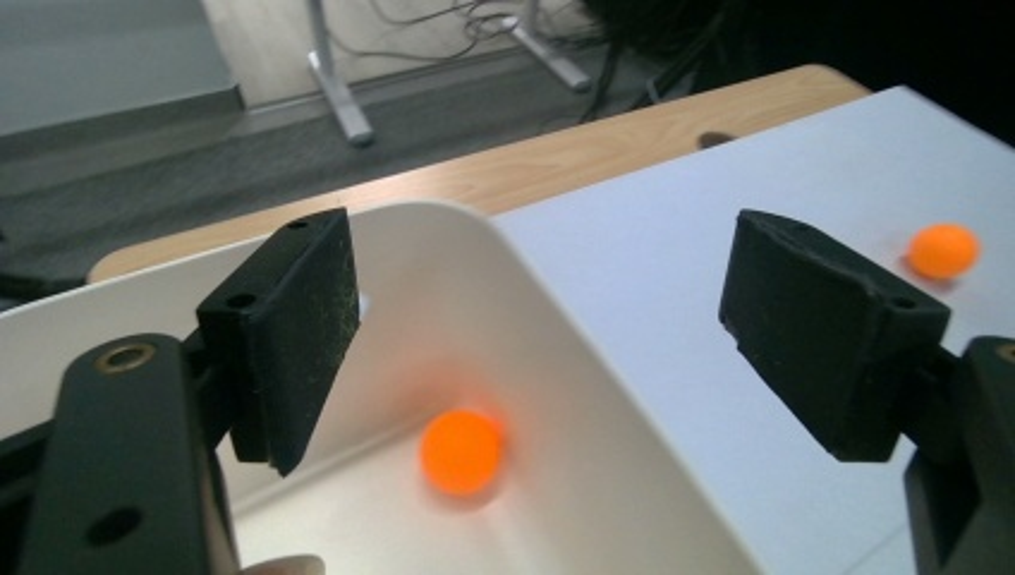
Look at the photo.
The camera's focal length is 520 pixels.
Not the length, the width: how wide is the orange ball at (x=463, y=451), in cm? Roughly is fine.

Around 4 cm, I'd say.

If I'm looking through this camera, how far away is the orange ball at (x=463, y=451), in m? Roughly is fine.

Roughly 0.26 m from the viewpoint.

